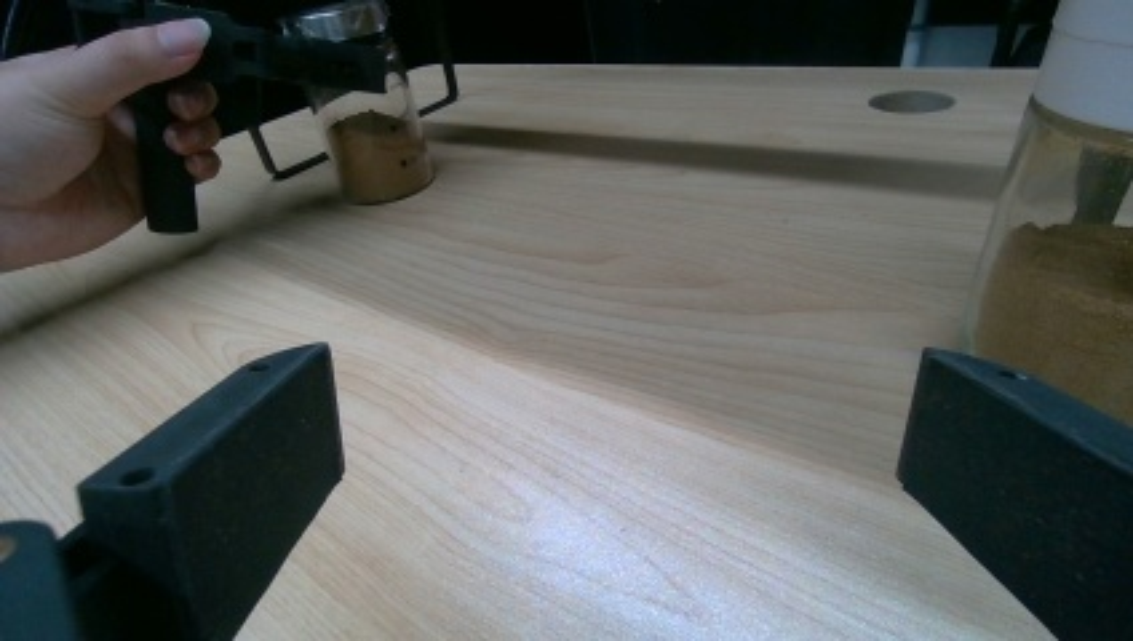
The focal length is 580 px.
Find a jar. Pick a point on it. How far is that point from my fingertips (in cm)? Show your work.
Where the fingertips would meet: at (611, 354), depth ≈ 11.2 cm
Jar: at (367, 118), depth ≈ 40.3 cm
Ahead = object depth − fingertip depth = 40.3 − 11.2 = 29.1 cm
Right of the fingertips ≈ -14.7 cm
Down from the fingertips ≈ -14.7 cm
Total distance = √(ahead² + right² + down²) = √(29.1² + (-14.7)² + (-14.7)²) = 35.8 cm
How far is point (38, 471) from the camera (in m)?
0.242
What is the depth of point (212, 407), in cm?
7.0
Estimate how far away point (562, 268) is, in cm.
33.0
